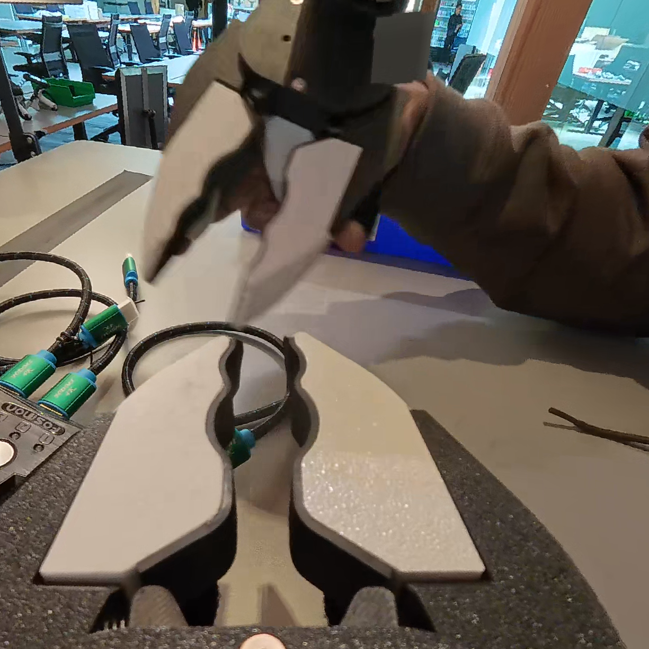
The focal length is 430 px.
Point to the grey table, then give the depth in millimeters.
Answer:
(648,542), 240 millimeters

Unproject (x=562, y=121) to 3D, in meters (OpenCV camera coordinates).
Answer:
(2.570, -2.200, 5.489)

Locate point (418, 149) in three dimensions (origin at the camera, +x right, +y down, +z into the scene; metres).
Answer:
(0.054, -0.106, 0.290)

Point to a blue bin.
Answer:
(407, 243)

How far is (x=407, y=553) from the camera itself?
0.211 feet

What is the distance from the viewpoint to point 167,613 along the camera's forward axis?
5.1 cm

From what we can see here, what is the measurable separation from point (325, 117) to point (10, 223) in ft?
1.334

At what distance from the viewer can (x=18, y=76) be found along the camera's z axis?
15.018 feet

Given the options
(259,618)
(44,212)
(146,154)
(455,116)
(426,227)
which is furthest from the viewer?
(146,154)

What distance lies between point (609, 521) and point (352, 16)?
285 millimetres

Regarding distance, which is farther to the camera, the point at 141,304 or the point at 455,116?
the point at 141,304

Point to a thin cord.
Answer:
(638,439)

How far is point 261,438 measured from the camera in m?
0.249

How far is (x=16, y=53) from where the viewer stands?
4915 mm

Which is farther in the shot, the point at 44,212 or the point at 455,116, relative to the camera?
the point at 44,212

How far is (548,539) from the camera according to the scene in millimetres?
70

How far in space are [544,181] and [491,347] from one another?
0.407ft

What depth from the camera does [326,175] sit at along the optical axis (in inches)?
7.60

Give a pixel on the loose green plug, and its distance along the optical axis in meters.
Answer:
[109,323], 0.269 meters

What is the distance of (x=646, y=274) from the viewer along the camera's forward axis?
348mm

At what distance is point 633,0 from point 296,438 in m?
5.980
